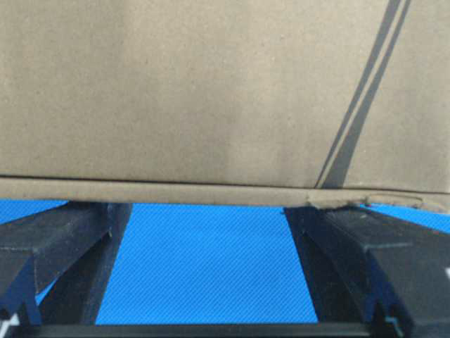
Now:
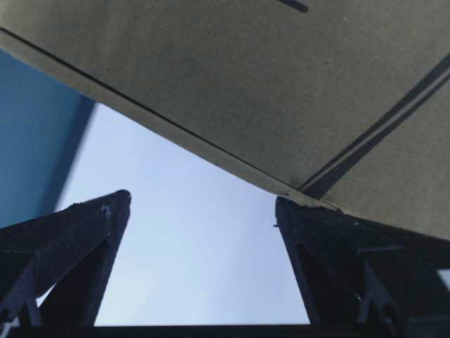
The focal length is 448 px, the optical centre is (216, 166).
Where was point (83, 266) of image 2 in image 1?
on the gripper
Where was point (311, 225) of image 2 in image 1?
on the gripper
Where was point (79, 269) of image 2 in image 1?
on the gripper
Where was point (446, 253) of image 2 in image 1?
on the gripper
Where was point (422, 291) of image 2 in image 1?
on the gripper
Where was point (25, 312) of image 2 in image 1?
on the gripper
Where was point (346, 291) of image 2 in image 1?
on the gripper
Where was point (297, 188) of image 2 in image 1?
moved
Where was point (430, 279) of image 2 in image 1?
on the gripper
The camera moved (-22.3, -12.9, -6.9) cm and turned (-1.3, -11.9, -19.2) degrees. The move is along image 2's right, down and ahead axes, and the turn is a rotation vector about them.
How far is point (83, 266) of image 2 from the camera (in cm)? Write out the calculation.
In image 1: it moves with the camera, so can't triangulate
Depth by eye ~ 13.5 cm
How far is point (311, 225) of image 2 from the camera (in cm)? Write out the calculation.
In image 1: it moves with the camera, so can't triangulate
Depth by eye ~ 12.3 cm
